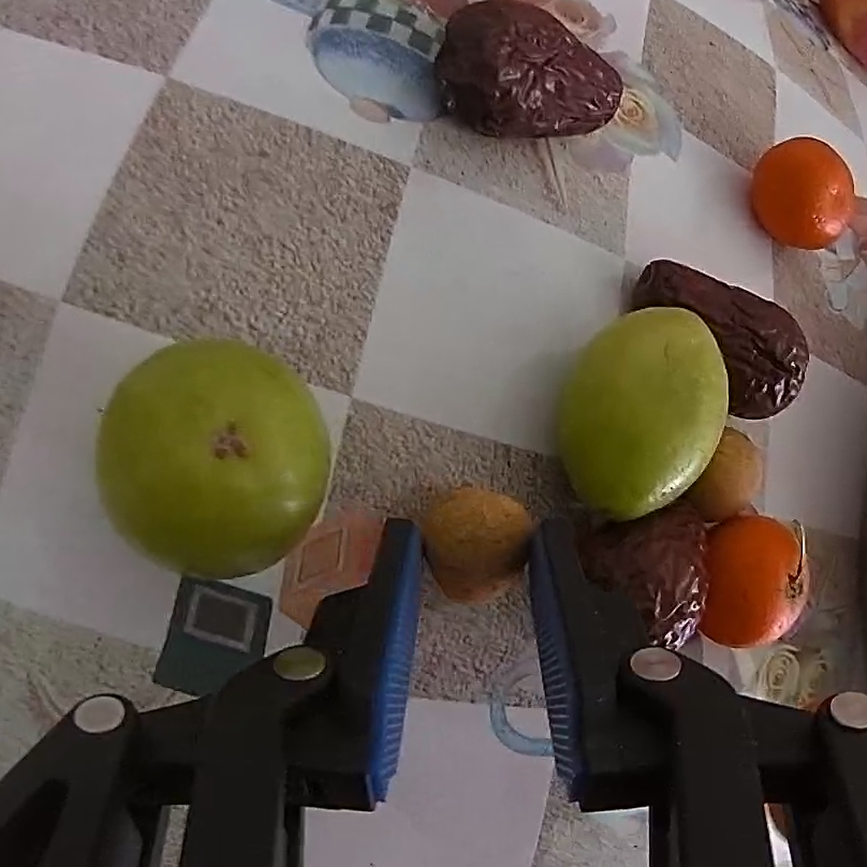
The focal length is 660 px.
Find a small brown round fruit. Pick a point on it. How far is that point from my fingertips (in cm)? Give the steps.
Where the fingertips would meet: pixel (465, 535), depth ~ 13.1 cm
Small brown round fruit: pixel (479, 538), depth ~ 12.5 cm
Forward = object depth - fingertip depth = 12.5 - 13.1 = -0.6 cm
Right of the fingertips ~ 0.3 cm
Down from the fingertips ~ -0.1 cm
Total distance = sqrt(forward**2 + right**2 + down**2) = sqrt((-0.6)**2 + 0.3**2 + (-0.1)**2) = 0.7 cm
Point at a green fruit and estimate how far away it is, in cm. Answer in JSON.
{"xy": [215, 456], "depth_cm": 8.0}
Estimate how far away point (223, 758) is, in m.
0.060
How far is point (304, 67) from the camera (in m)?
0.153
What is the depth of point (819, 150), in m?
0.192
